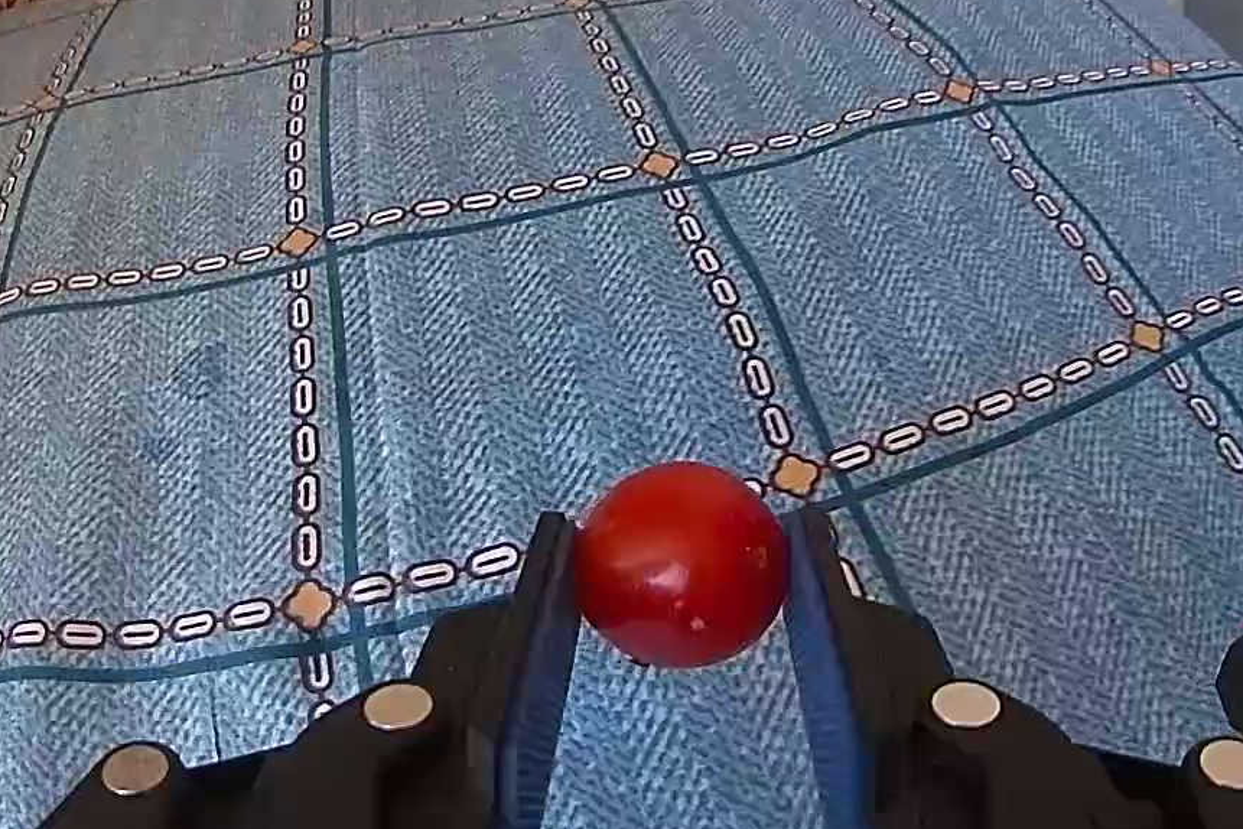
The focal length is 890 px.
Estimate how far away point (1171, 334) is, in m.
0.26
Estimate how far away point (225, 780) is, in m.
0.07
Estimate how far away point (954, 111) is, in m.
0.33
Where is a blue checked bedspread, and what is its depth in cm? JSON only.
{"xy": [165, 338], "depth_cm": 24.5}
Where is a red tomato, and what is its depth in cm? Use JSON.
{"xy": [677, 553], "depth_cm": 10.9}
